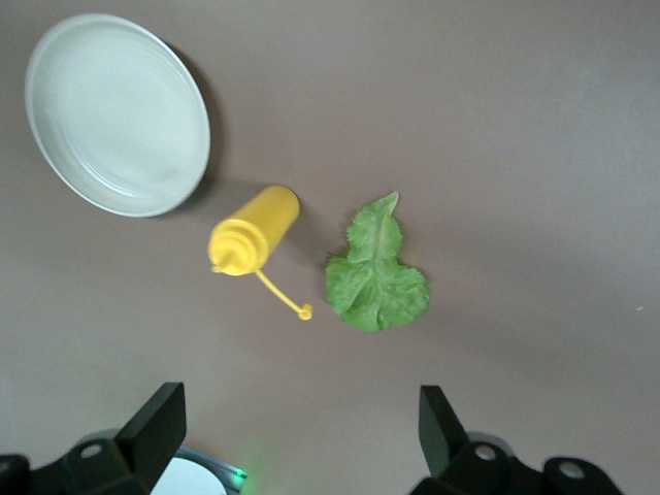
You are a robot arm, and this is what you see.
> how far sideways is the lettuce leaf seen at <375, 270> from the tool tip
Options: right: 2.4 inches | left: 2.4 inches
right: 2.4 inches
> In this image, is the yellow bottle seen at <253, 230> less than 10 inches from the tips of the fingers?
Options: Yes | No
Yes
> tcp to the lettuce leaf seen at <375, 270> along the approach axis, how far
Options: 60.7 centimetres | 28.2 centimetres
28.2 centimetres
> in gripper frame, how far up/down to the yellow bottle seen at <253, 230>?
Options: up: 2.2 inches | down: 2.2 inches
up: 2.2 inches
